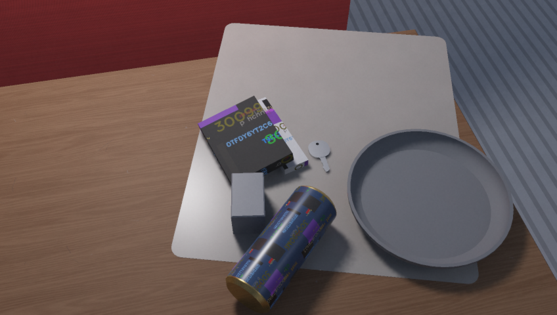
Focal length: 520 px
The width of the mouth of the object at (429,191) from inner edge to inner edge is 176 mm.
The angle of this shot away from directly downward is 37°.
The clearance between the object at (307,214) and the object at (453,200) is 20 mm.
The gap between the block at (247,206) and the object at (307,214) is 6 mm.
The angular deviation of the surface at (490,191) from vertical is 60°.
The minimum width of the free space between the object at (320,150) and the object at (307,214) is 55 mm.
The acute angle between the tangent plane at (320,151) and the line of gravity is 90°.
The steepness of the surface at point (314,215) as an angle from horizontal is 30°.
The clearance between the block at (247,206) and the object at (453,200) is 93 mm.
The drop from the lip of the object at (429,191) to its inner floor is 18 mm.
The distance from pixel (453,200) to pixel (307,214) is 184 mm.
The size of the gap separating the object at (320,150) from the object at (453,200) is 29 mm.
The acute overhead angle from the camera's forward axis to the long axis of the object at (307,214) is 34°.
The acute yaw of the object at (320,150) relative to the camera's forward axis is 14°.
